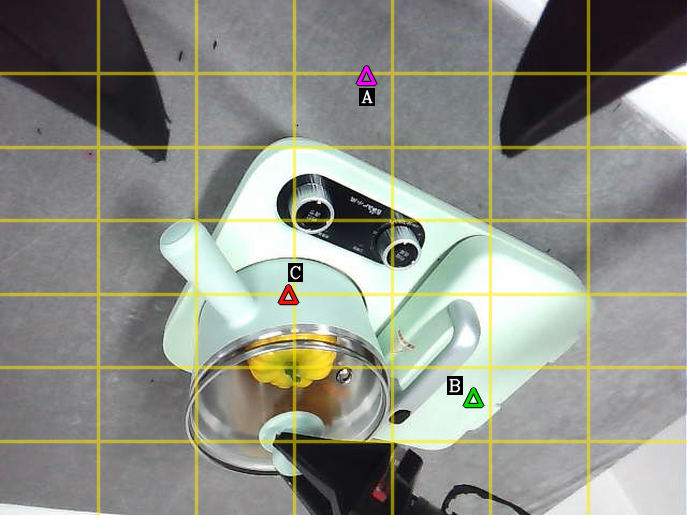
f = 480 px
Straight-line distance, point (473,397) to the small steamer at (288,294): 259 mm.
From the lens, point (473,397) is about 508 mm away.
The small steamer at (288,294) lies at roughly 364 mm from the camera.
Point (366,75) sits 378 mm from the camera.
